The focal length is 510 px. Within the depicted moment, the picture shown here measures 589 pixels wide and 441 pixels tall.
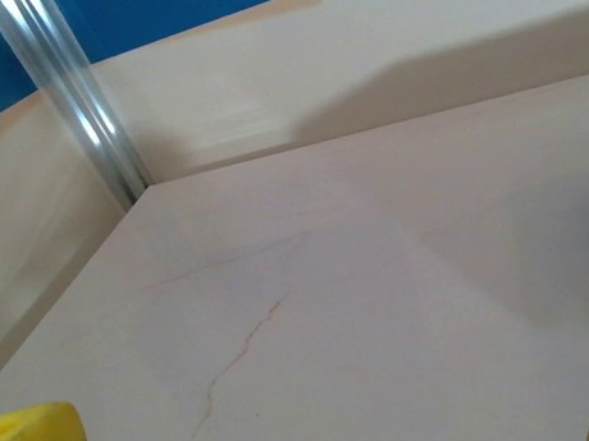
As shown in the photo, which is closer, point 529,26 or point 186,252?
point 186,252

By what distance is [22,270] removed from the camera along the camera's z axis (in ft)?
1.451

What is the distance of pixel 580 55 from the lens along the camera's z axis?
43.2 centimetres

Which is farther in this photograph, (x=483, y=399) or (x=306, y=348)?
(x=306, y=348)

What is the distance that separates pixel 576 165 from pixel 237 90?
325 millimetres

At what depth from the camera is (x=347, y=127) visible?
510 millimetres

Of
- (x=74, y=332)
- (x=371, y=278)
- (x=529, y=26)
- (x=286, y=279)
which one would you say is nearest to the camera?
(x=371, y=278)

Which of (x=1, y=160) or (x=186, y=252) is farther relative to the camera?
(x=1, y=160)

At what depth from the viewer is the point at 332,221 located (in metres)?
0.356

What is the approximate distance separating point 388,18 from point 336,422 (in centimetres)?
36.1

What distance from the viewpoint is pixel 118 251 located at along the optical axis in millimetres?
442

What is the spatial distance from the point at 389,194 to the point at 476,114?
0.123m

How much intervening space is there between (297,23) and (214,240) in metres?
0.219

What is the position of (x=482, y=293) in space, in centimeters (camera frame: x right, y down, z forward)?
(9.5, 3.7, 24.7)

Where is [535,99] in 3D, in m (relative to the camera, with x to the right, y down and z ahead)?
(0.197, -0.099, 0.402)

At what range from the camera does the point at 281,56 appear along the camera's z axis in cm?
48.6

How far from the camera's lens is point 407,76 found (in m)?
0.472

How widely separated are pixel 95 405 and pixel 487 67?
1.355 ft

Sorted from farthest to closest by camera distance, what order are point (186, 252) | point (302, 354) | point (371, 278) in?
point (186, 252)
point (371, 278)
point (302, 354)

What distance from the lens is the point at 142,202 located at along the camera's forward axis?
1.700 ft

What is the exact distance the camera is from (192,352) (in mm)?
292

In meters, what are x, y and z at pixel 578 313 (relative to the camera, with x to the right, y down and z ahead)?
(0.127, 0.042, 0.215)

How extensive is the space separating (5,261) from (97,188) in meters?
0.138
